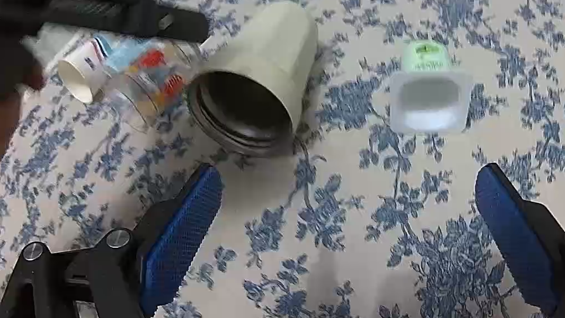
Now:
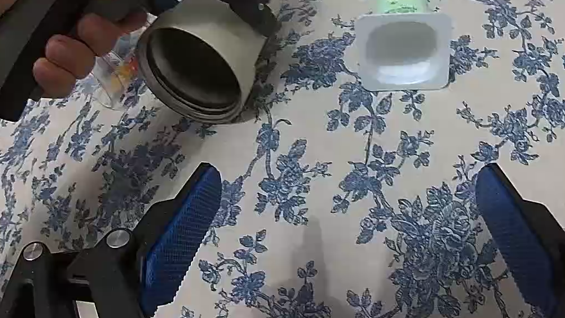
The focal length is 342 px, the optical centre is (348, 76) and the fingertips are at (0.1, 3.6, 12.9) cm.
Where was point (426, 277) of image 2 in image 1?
[445, 294]
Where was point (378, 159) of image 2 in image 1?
[404, 194]
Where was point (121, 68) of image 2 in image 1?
[156, 95]
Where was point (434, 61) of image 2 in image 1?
[455, 110]
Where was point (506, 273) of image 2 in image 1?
[511, 291]
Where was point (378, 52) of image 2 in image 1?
[407, 101]
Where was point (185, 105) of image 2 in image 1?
[229, 139]
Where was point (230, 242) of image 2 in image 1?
[273, 264]
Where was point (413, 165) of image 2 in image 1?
[435, 200]
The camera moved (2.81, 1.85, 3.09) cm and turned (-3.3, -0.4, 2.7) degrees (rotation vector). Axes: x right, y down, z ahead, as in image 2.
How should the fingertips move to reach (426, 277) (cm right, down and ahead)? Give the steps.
Same point in image 1: (445, 294)
Lens distortion: too large to triangulate
Depth by eye ≈ 15.6 cm
Right of the camera ≈ 4.2 cm
Down from the camera ≈ 10.7 cm
From the fingertips = (right, down, depth) - fingertips = (4.2, 10.7, 15.6) - (0.1, 3.6, 12.9) = (4.1, 7.1, 2.7) cm
Between the fingers? no
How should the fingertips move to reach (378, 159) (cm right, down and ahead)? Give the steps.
Same point in image 1: (404, 194)
Lens distortion: too large to triangulate
Depth by eye ≈ 21.3 cm
Right of the camera = (x - centre x) × depth / focal length = (378 - 348) × 21.3 / 342 = 1.9 cm
Down from the camera = (y - centre y) × depth / focal length = (159 - 76) × 21.3 / 342 = 5.2 cm
From the fingertips = (right, down, depth) - fingertips = (1.9, 5.2, 21.3) - (0.1, 3.6, 12.9) = (1.8, 1.6, 8.4) cm
Between the fingers? no
